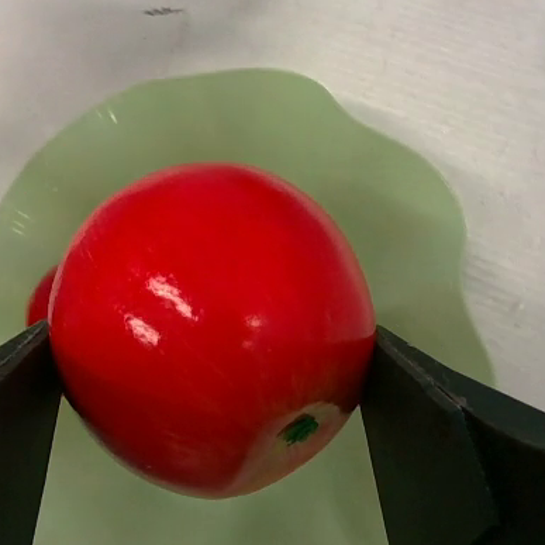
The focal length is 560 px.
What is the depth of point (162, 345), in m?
0.104
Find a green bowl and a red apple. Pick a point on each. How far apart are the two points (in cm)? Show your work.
Green bowl: pixel (117, 537), depth ≈ 24.9 cm
Red apple: pixel (213, 316), depth ≈ 10.4 cm
Difference across the image ≈ 12.3 cm
Depth difference = 24.9 - 10.4 = 14.5 cm
Straight-line distance = sqrt(difference across the image^2 + depth difference^2) = sqrt(12.3^2 + 14.5^2) = 19.0 cm
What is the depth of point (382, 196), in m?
0.208
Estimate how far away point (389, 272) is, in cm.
21.3
